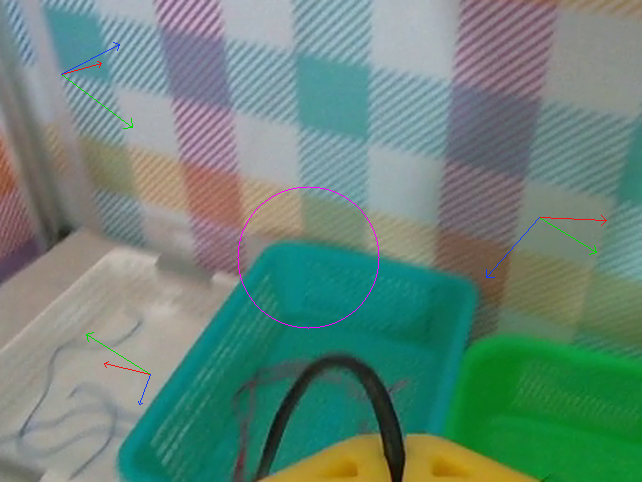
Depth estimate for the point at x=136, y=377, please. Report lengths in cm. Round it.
77 centimetres

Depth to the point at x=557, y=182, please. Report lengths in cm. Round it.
62 centimetres

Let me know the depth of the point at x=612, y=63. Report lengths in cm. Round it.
53 centimetres

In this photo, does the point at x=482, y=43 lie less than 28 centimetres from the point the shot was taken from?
no

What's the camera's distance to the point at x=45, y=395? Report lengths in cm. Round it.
75 centimetres

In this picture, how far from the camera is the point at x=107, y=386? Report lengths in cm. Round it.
76 centimetres

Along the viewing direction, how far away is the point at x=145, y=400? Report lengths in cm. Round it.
74 centimetres

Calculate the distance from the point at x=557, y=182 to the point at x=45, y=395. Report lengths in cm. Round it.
61 centimetres

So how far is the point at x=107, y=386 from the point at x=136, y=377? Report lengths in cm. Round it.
3 centimetres

